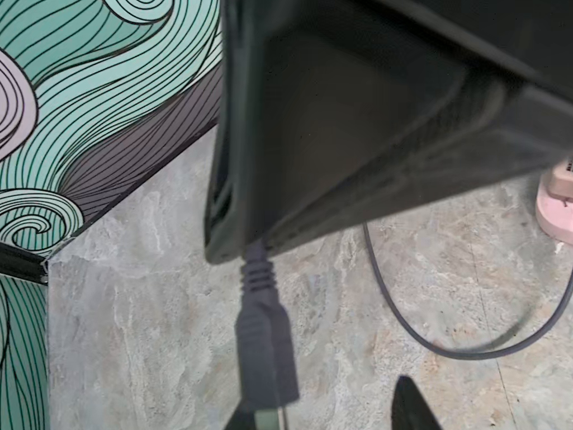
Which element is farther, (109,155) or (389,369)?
(109,155)

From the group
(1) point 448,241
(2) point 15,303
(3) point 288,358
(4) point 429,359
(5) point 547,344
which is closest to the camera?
(3) point 288,358

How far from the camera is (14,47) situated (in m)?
0.462

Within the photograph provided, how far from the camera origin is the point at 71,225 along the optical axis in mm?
667

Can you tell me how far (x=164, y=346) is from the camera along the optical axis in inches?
19.12

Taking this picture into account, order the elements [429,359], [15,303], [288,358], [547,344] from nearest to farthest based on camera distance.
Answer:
[288,358] < [547,344] < [429,359] < [15,303]

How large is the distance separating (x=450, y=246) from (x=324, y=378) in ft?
0.557

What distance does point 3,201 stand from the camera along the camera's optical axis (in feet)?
1.935

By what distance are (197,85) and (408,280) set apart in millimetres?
420

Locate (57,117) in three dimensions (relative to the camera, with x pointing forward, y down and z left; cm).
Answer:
(53.9, -12.7, 30.6)

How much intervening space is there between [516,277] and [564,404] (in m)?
0.093

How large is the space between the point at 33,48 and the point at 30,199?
0.735ft

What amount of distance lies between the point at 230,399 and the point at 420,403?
369mm

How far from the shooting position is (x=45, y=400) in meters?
0.554

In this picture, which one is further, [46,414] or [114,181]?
[114,181]

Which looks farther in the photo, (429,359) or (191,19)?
(191,19)

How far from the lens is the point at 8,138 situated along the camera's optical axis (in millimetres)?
532

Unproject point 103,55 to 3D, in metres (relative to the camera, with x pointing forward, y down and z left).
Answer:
(0.504, -0.197, 0.235)

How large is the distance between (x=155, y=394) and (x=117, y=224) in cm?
26.1

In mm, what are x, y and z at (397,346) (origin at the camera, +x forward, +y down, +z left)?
(350, 112, -104)

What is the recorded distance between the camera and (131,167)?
641mm

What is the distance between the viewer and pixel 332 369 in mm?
373

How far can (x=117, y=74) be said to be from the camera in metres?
0.529
